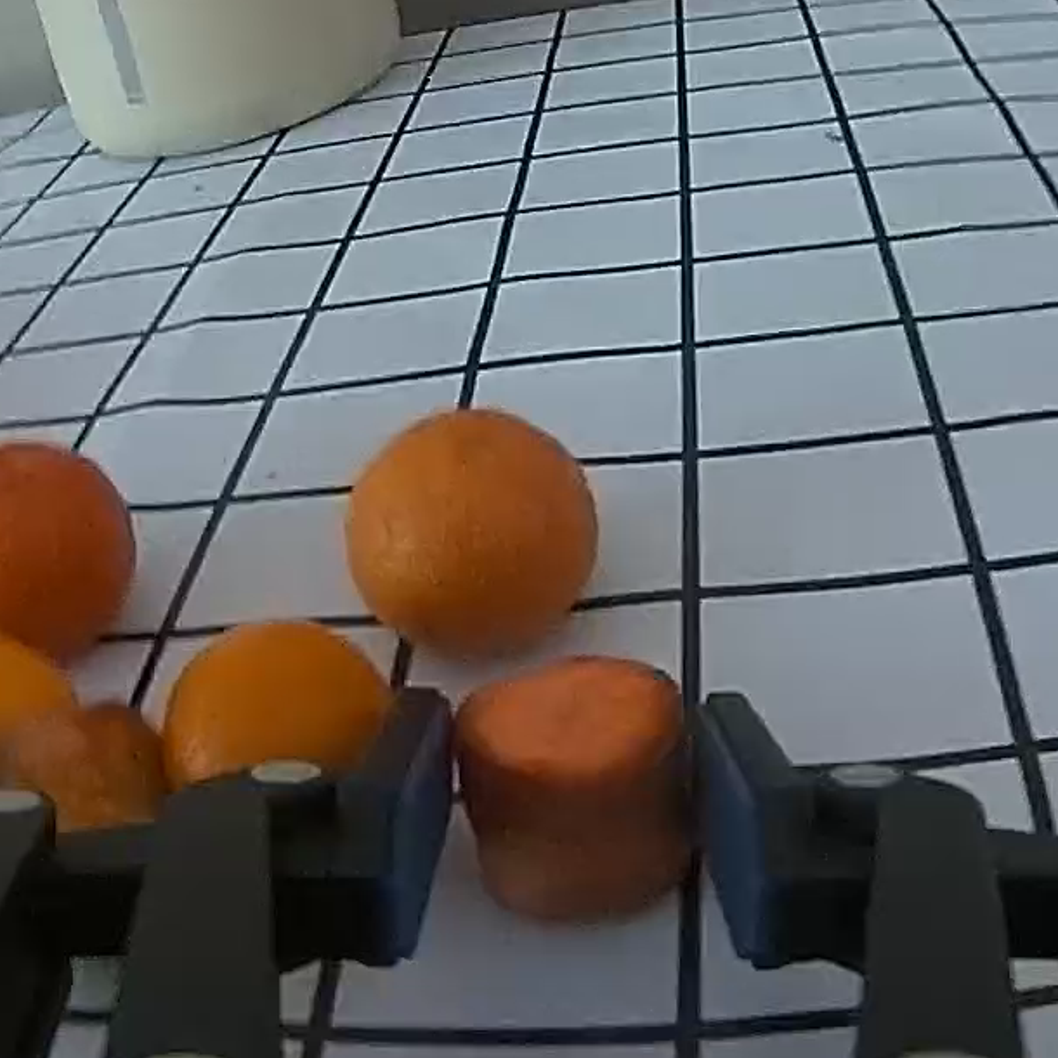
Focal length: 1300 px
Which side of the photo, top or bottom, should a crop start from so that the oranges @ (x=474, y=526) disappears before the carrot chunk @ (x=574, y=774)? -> top
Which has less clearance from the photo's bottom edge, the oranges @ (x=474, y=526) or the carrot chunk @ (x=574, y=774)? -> the carrot chunk
